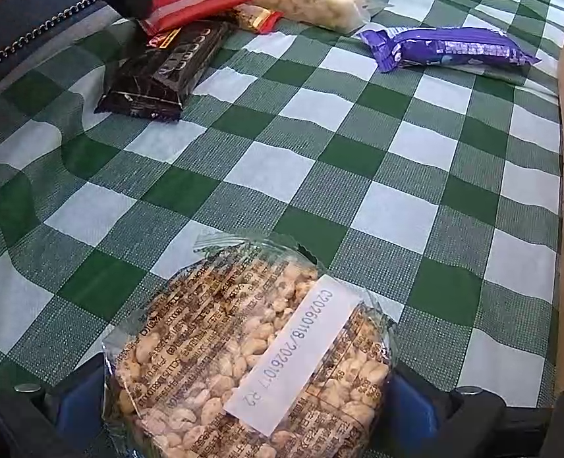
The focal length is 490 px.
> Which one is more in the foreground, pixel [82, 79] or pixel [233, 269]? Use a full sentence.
In this photo, of pixel [82, 79] and pixel [233, 269], the one closer to the camera is pixel [233, 269].
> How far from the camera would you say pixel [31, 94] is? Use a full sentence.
The depth of pixel [31, 94] is 23.7 centimeters.
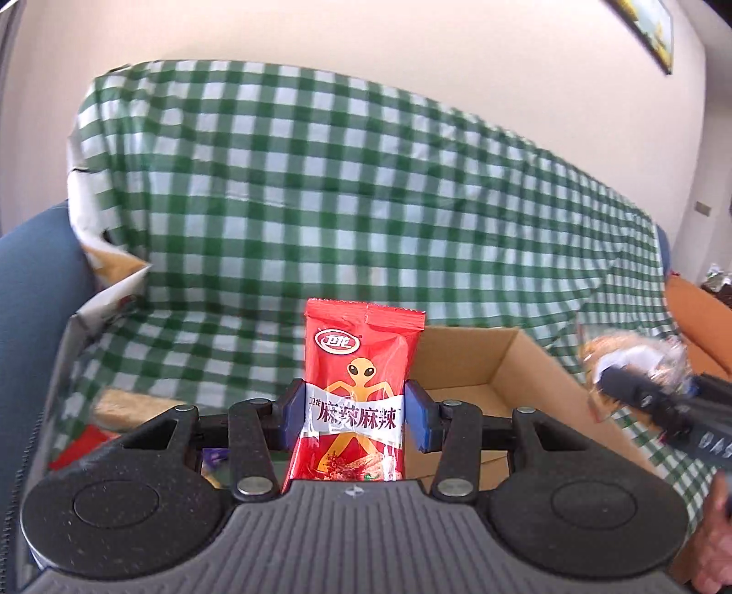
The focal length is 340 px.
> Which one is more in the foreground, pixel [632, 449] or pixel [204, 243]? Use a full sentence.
In this photo, of pixel [632, 449] and pixel [204, 243], the one closer to the camera is pixel [632, 449].
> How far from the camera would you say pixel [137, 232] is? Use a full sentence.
The depth of pixel [137, 232] is 42.3 centimeters.
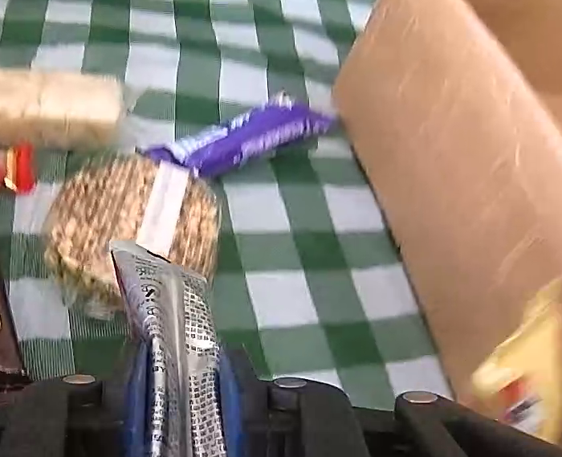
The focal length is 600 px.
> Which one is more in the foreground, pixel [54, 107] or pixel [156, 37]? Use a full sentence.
In this photo, of pixel [54, 107] and pixel [156, 37], the one closer to the camera is pixel [54, 107].
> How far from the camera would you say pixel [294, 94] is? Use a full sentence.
The depth of pixel [294, 94] is 39.9 centimeters.
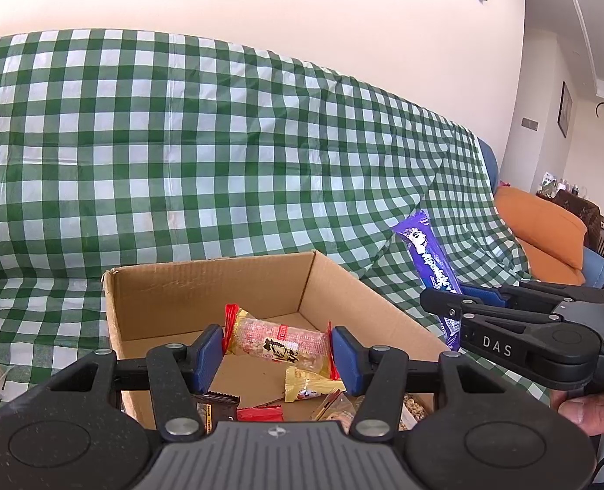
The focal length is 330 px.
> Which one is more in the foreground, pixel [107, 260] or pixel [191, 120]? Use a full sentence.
In this photo, of pixel [107, 260] and pixel [191, 120], the one closer to the camera is pixel [107, 260].
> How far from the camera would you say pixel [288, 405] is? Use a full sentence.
The depth of pixel [288, 405] is 32.0 centimeters.
